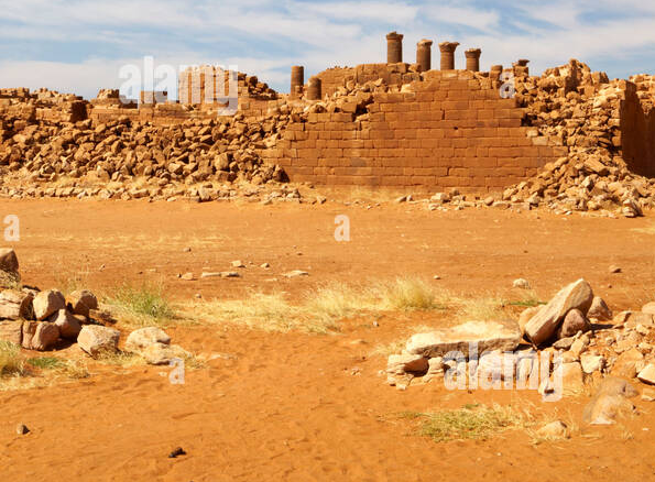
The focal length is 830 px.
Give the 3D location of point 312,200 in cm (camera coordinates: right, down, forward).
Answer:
(-45, -110, 2278)

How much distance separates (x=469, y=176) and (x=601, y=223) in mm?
4659

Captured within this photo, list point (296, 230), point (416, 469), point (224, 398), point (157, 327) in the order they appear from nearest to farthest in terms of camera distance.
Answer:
point (416, 469) → point (224, 398) → point (157, 327) → point (296, 230)

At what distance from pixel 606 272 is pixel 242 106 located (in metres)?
16.8

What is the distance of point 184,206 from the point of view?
22520mm

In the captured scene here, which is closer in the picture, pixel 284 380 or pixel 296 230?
pixel 284 380

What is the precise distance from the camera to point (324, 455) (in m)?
6.12

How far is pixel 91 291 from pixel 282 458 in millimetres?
5921

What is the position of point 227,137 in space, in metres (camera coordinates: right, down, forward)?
(-3.13, -3.25, 25.80)

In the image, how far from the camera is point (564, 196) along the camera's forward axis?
21.0 meters

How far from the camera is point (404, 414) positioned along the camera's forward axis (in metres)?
6.97

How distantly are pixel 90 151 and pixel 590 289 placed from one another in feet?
70.9

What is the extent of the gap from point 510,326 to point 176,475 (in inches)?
150

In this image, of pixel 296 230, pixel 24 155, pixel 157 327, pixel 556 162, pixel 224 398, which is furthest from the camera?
pixel 24 155

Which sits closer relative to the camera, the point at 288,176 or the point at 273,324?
the point at 273,324

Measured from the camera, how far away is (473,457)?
6093mm

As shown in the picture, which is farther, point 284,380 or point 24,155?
point 24,155

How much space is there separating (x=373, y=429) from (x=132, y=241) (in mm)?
10583

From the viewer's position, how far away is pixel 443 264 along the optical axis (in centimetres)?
1367

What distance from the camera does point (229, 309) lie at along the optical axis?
10366 mm

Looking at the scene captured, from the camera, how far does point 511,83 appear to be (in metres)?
22.6

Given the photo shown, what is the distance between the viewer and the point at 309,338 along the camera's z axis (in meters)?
9.40

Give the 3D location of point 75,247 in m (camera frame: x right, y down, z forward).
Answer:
(-4.77, 0.15, 15.37)
